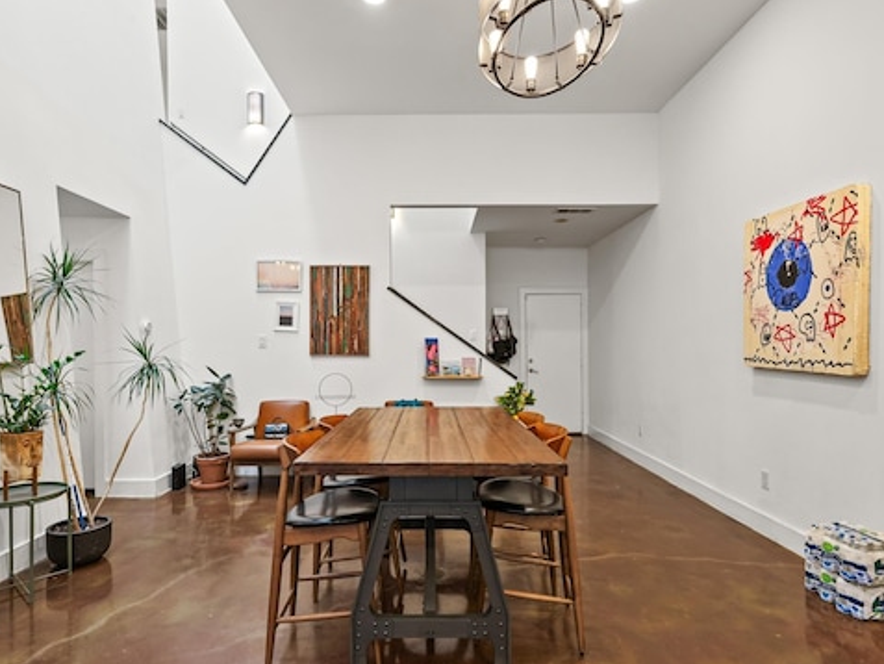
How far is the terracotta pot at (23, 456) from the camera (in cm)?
265.6
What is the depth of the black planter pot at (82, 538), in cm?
299.2
